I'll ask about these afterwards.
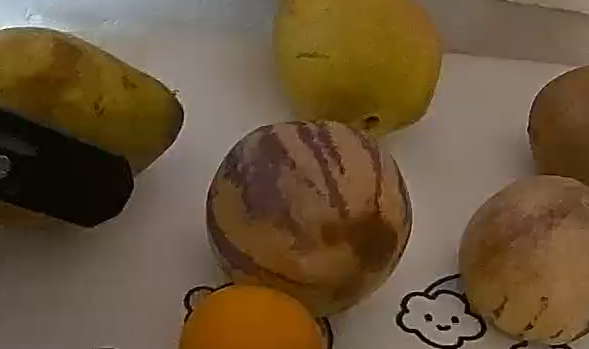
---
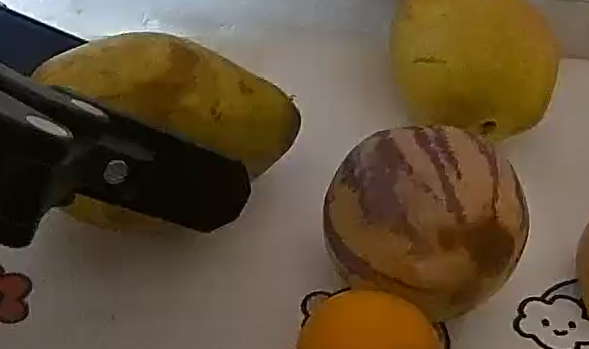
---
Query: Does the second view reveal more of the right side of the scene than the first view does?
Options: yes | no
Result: no
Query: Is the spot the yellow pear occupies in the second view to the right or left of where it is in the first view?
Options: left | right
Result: right
